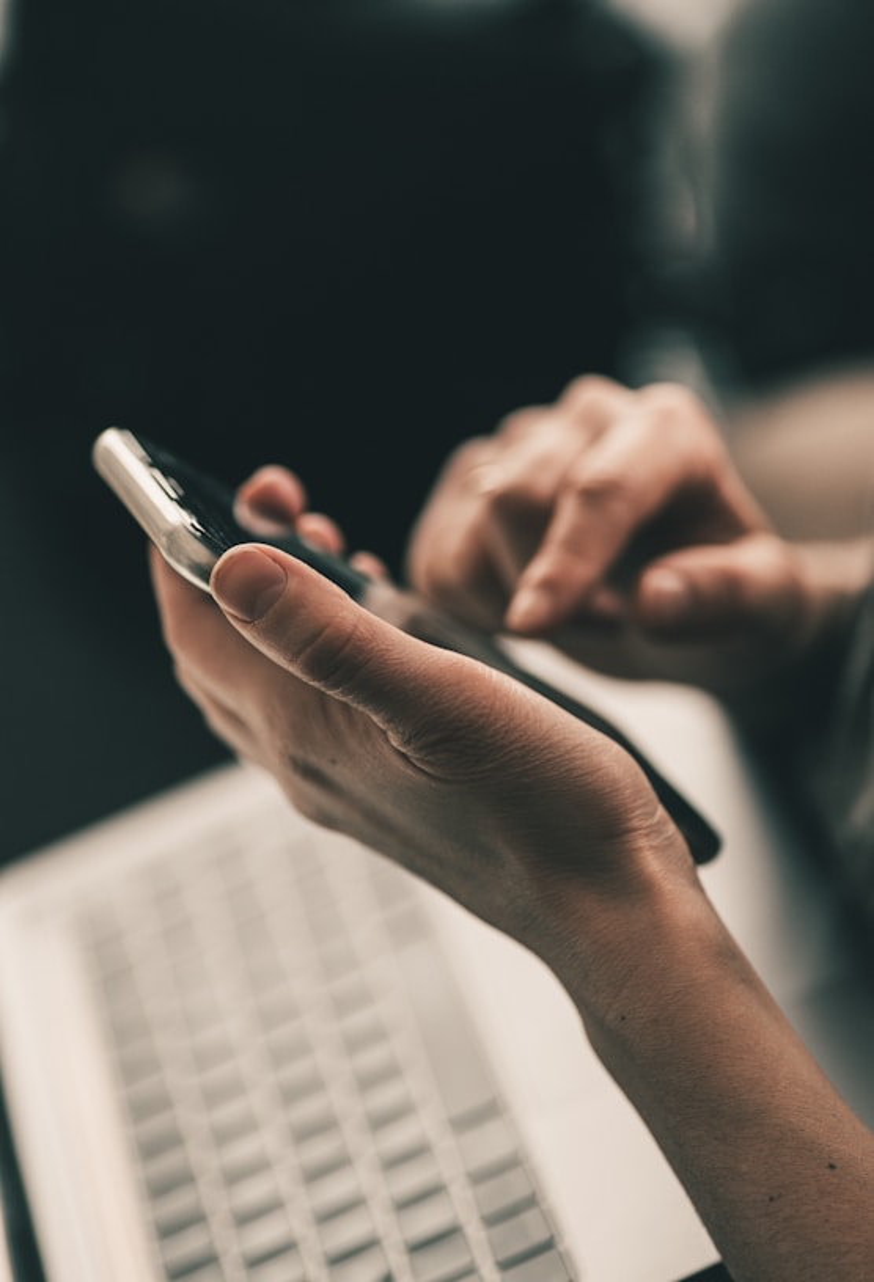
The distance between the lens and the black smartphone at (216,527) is 33.7 centimetres.
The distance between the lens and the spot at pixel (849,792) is 42.4 centimetres.
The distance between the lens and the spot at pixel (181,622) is 37.1 centimetres.
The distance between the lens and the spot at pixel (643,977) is 32.3 centimetres.
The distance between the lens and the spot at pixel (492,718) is 31.0 centimetres.
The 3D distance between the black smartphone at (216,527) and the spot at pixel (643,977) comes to 11.7 centimetres.
